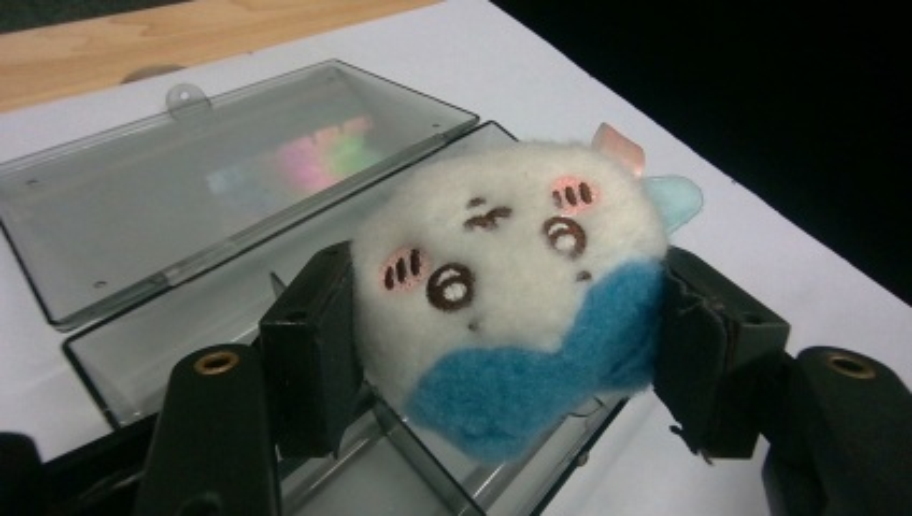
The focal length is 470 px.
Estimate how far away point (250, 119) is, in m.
0.253
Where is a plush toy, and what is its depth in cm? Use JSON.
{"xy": [515, 291], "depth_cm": 6.9}
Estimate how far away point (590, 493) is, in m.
0.178
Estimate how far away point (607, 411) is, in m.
0.151
